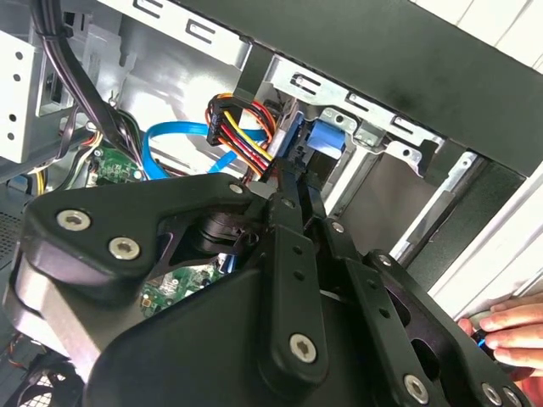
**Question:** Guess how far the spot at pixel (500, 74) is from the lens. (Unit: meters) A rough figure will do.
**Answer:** 0.13 m.

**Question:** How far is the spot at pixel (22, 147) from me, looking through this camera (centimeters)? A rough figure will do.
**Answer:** 17 cm.

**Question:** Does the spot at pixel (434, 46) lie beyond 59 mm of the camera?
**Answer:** Yes.

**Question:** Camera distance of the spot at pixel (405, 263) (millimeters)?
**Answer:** 170 mm.

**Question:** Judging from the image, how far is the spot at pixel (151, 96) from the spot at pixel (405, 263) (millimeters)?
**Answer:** 266 mm.

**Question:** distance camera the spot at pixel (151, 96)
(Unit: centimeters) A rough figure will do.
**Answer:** 32 cm.

